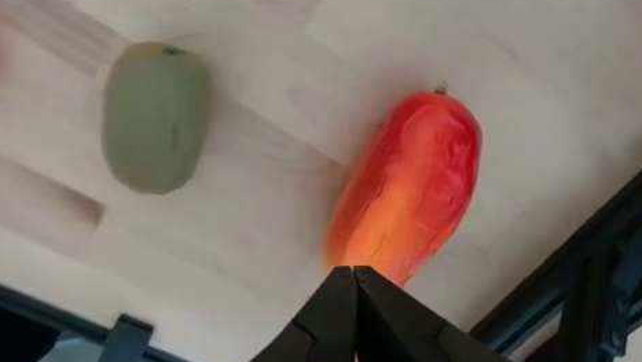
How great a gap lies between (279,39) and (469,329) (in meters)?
0.23

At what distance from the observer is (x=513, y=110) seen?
24.0cm

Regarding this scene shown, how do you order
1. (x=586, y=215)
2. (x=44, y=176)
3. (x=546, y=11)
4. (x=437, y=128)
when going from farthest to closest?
(x=586, y=215) > (x=44, y=176) > (x=546, y=11) > (x=437, y=128)

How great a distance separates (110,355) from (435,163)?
9.98 inches

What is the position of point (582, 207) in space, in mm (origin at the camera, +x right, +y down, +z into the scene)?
(157, 16, 269)

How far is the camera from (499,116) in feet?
0.79

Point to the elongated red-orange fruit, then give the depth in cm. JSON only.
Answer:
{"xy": [406, 189], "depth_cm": 20.2}

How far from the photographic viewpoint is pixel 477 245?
0.912 feet

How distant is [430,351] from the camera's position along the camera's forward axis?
0.207ft

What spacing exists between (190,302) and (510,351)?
218 mm

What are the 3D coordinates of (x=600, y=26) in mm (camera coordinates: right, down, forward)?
(136, -75, 224)

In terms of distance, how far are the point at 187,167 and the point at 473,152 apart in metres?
0.13

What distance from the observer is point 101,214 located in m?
0.26

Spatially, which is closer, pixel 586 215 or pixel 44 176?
pixel 44 176

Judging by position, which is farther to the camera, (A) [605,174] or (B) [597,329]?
(A) [605,174]

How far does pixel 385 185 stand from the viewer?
0.20 metres

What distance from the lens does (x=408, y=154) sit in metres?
0.20

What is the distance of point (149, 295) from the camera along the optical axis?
28.2cm
